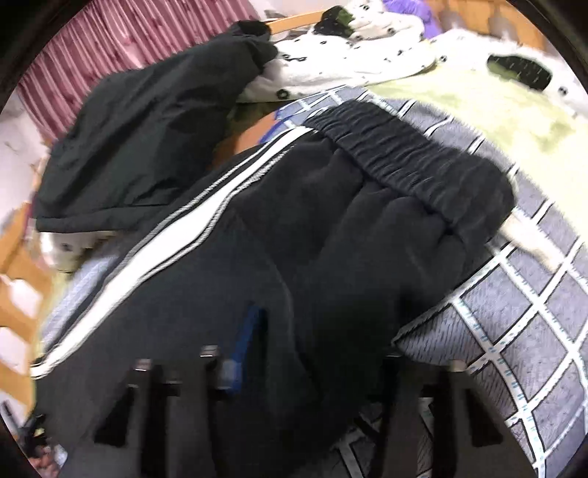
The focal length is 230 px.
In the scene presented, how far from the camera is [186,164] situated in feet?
0.781

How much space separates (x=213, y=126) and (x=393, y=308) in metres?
0.299

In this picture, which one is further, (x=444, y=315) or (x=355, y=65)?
(x=355, y=65)

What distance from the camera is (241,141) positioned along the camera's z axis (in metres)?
0.290

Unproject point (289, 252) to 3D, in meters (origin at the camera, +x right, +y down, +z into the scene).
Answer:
(-0.006, 0.001, 0.135)

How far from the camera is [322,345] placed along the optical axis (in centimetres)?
10.5

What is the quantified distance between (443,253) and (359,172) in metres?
0.076

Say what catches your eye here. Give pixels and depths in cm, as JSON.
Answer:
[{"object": "dark jacket", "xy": [146, 128], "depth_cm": 20.3}, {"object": "pants", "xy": [330, 228], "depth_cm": 13.5}]

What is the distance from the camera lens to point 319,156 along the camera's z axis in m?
0.155

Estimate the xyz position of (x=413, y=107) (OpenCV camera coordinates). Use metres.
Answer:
(0.104, -0.129, 0.155)

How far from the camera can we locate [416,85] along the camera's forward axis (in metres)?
0.289

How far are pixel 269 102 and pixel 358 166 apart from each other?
0.354 m

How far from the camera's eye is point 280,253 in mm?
136

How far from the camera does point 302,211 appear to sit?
141mm

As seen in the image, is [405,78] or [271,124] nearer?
[271,124]

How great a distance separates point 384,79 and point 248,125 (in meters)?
0.288

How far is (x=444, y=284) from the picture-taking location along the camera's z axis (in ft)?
0.307

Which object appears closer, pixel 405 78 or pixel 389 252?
pixel 389 252
